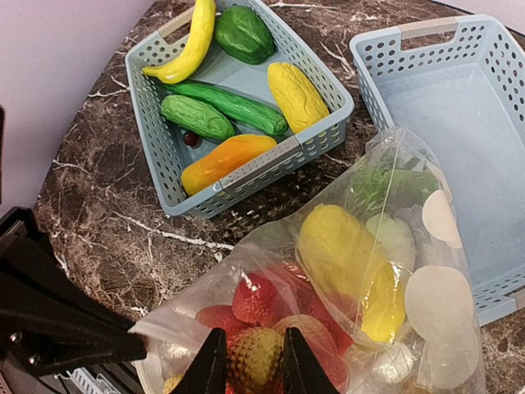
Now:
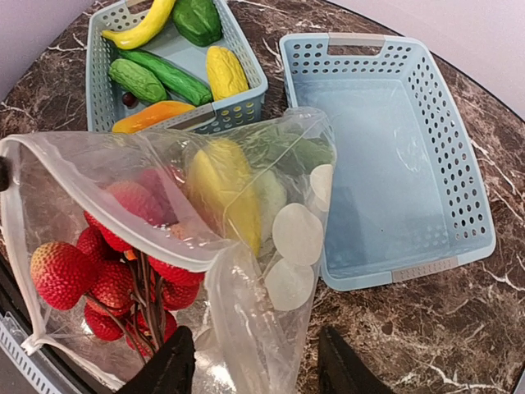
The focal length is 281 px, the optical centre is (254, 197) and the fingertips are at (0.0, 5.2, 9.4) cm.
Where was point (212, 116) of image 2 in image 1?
[297, 150]
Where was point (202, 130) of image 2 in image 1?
[285, 163]
